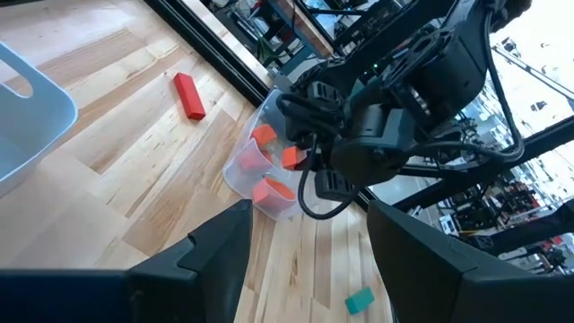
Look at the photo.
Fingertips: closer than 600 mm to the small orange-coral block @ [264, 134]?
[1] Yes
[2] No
[1]

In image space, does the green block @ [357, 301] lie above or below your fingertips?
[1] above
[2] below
[2]

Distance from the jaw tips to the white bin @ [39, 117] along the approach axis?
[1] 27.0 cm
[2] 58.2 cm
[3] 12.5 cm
[3]

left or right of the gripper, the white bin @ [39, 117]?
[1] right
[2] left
[2]

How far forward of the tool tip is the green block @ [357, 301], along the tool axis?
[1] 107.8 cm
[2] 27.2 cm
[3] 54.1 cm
[2]

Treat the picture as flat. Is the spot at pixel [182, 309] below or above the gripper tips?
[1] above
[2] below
[2]

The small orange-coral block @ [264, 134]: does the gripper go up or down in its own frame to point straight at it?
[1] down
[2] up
[1]

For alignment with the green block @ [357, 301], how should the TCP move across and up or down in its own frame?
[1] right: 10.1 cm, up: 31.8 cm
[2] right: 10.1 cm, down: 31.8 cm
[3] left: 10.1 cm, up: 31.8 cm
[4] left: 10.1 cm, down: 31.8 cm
[2]

